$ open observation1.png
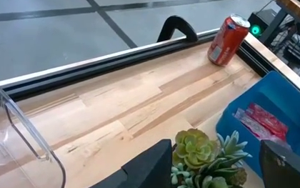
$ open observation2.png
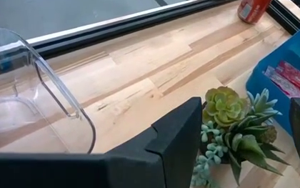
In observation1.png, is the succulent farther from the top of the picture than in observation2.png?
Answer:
yes
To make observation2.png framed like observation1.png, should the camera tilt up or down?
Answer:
up
